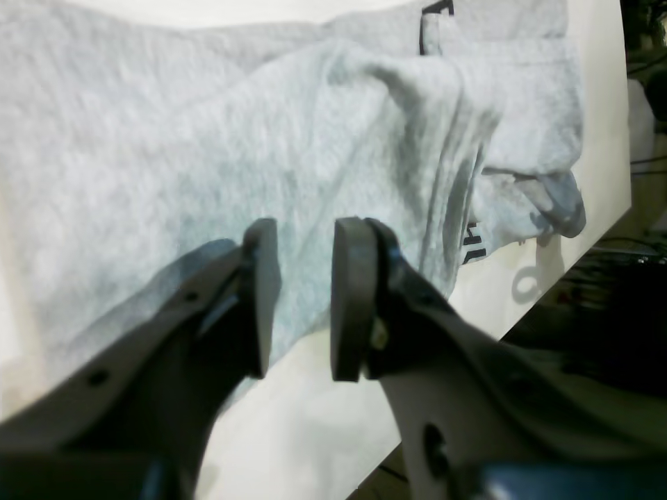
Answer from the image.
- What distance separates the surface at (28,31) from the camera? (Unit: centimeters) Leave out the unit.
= 14.5
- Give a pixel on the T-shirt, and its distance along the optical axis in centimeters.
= (181,160), 17.2 cm
